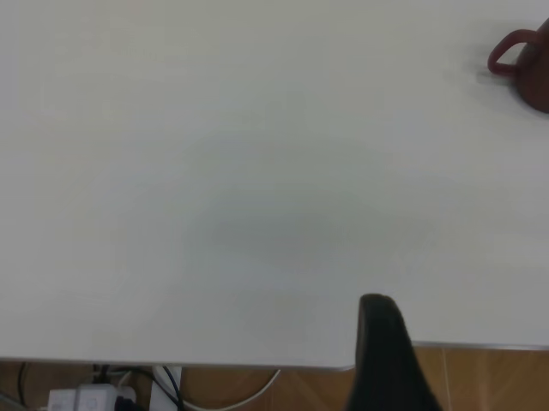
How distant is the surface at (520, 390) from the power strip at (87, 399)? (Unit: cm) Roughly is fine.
Best guess: 127 centimeters.
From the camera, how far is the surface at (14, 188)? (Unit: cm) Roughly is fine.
Around 51 centimeters.
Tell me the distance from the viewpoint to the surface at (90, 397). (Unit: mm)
Estimated at 1552 millimeters.
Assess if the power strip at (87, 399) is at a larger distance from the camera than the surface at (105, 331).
yes
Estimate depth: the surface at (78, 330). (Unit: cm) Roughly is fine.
46 centimeters, roughly.
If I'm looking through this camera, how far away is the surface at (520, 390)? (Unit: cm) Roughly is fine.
The camera is 156 centimeters from the surface at (520, 390).
